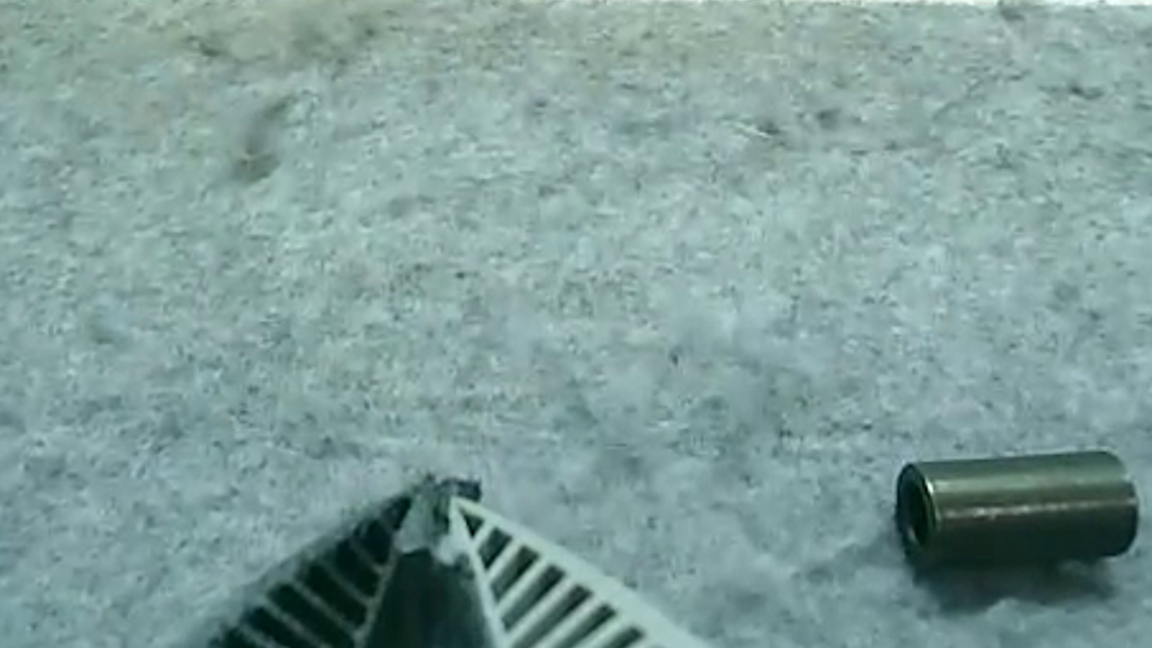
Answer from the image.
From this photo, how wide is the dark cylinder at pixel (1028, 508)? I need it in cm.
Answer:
2
